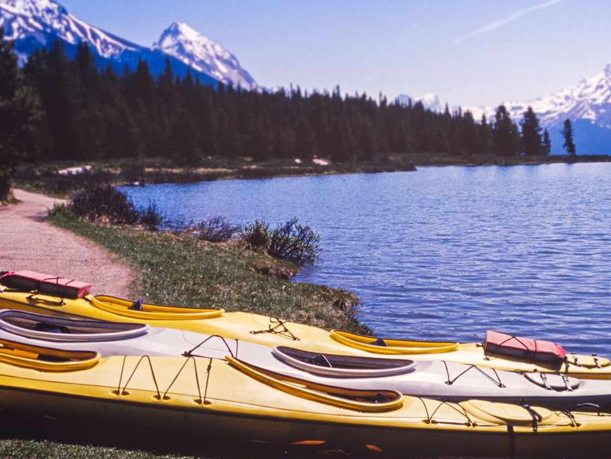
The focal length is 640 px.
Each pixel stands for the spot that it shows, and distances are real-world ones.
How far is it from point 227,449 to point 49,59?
74703mm

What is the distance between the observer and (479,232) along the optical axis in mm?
26898

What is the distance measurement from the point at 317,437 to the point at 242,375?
1.15 meters

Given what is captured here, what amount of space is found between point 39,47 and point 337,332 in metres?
72.6

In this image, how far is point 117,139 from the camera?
79.5m

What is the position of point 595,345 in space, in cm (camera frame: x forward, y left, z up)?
(1141, -546, -221)

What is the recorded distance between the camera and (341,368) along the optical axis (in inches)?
316

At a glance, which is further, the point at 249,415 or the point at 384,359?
the point at 384,359

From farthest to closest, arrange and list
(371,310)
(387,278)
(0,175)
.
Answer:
(0,175), (387,278), (371,310)

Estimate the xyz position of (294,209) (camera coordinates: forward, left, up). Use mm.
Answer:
(38532, 520, 1153)

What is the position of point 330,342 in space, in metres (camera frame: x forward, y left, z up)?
(9.26, -0.38, -1.62)

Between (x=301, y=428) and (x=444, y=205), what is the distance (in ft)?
110

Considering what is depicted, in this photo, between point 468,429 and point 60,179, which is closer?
point 468,429

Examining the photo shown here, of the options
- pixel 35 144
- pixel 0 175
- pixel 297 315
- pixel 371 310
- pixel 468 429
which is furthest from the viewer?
pixel 35 144

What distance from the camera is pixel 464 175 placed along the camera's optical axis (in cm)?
7462

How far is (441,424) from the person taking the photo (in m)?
6.85

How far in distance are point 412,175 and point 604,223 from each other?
162ft

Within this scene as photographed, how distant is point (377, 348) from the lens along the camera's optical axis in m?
9.00

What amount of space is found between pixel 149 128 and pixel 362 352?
77346mm

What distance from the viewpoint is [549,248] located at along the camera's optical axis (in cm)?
2228

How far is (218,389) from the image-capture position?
734cm

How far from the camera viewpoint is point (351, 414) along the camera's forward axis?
6990mm

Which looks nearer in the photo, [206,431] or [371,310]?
[206,431]
